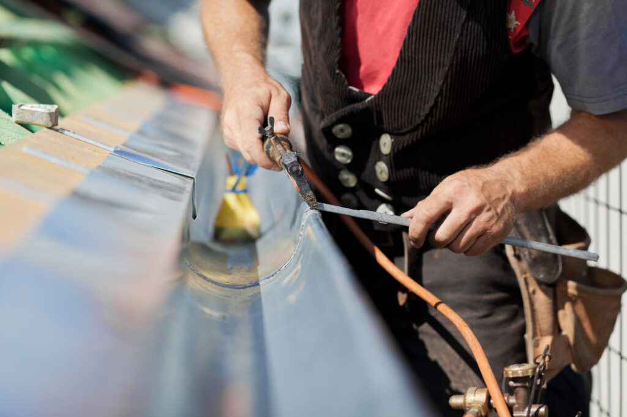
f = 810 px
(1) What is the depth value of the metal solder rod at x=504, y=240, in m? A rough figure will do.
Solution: Around 0.89 m.
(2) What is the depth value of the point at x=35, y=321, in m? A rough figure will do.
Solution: Around 0.58 m.
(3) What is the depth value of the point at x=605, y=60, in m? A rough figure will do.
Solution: Around 0.87 m.
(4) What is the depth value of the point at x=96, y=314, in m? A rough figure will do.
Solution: Around 0.60 m.
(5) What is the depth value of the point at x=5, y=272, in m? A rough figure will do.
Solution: Around 0.60 m.
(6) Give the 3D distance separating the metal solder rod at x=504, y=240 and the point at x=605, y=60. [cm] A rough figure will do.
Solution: roughly 22 cm
